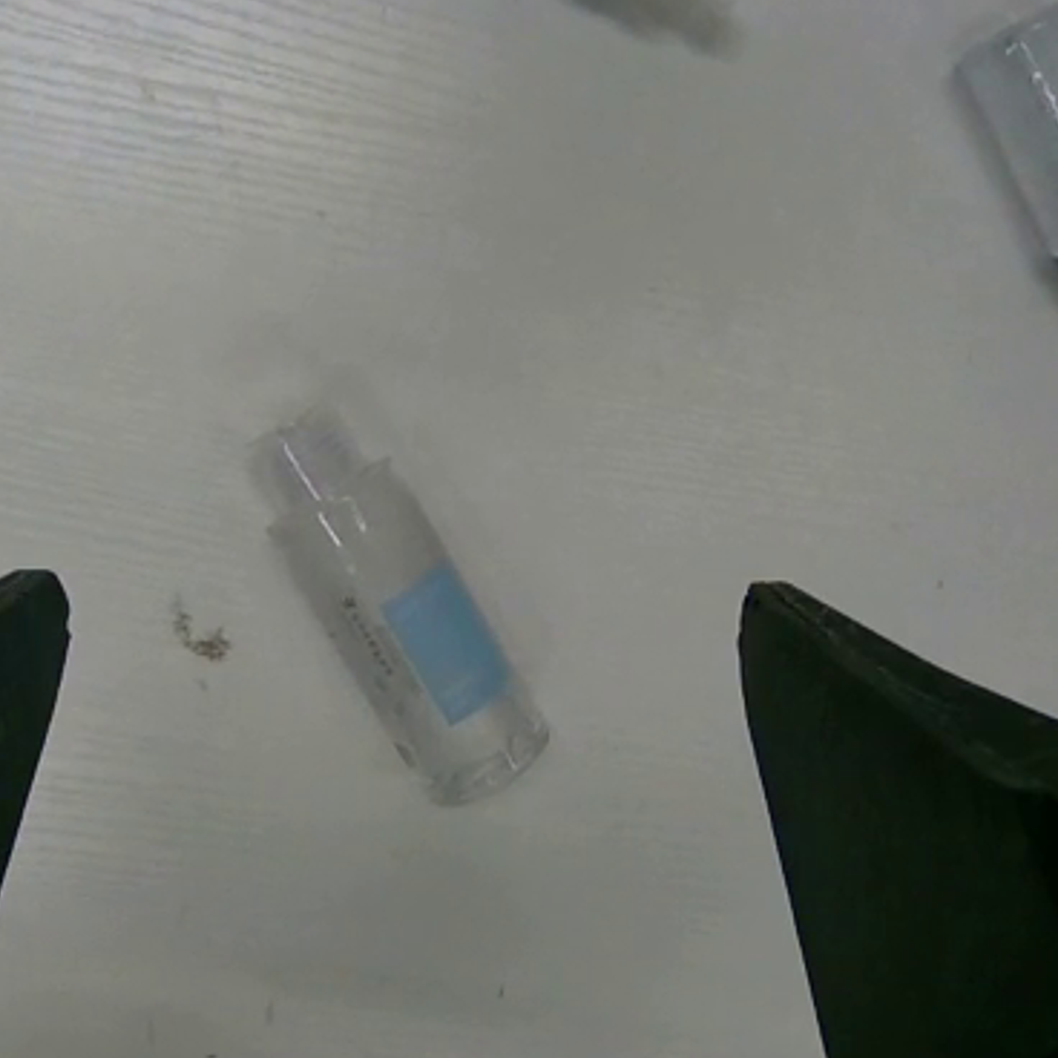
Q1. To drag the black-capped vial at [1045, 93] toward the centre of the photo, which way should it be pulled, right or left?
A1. Left.

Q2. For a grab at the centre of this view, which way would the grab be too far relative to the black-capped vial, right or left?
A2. Left.

